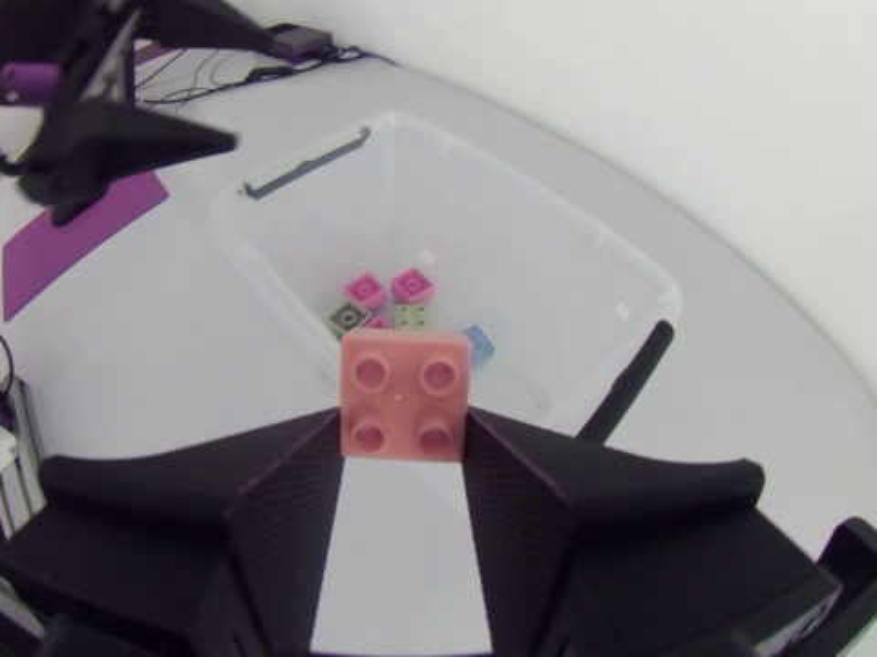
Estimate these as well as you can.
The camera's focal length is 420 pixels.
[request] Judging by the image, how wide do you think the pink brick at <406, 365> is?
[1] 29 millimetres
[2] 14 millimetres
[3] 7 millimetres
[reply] 1
